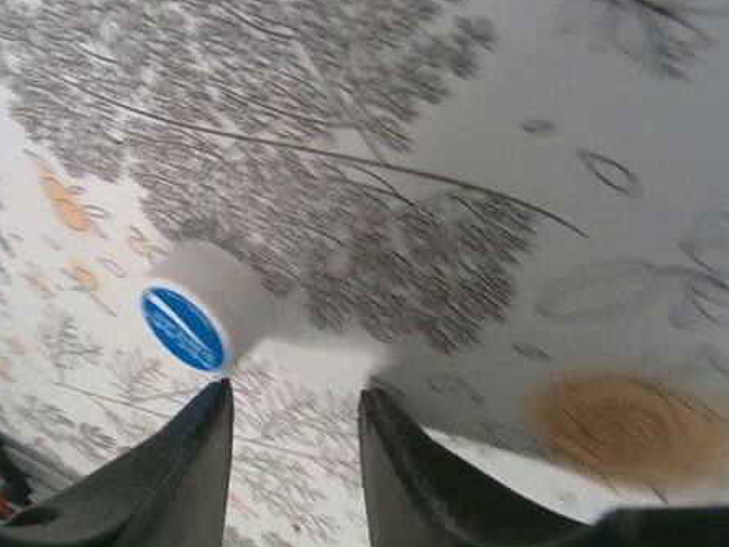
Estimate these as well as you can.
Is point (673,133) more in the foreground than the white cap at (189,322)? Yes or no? yes
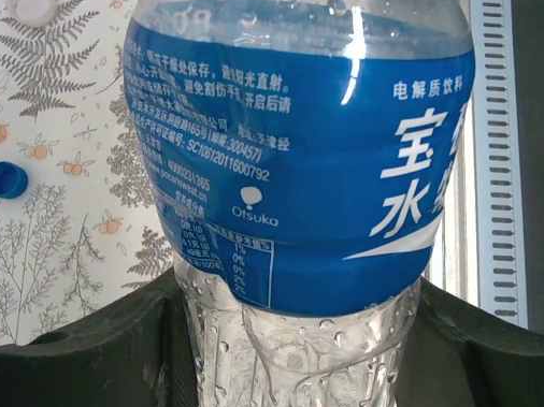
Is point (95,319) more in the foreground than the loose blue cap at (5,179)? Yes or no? yes
